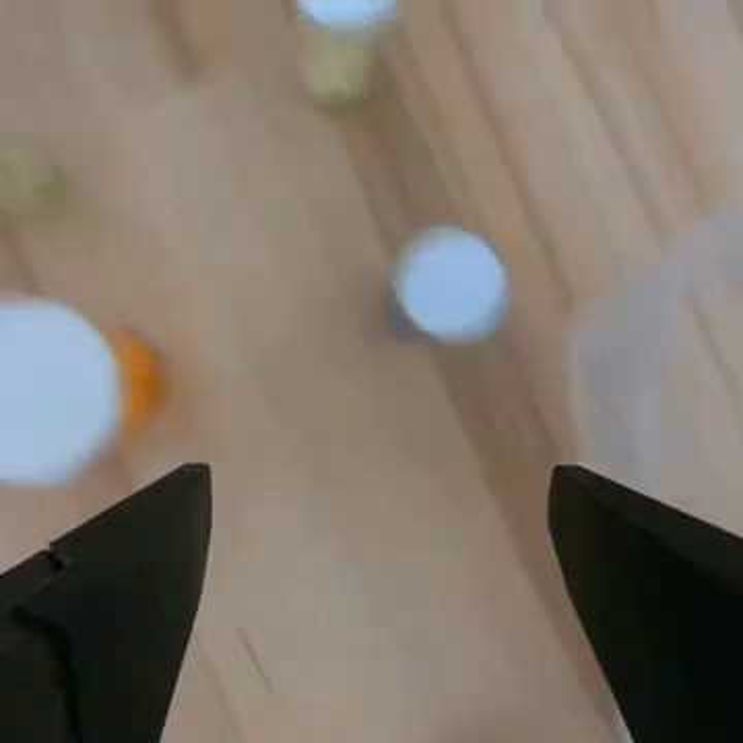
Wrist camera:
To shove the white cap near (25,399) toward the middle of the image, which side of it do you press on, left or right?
Left.
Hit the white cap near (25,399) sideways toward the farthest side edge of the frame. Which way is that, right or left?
Right.
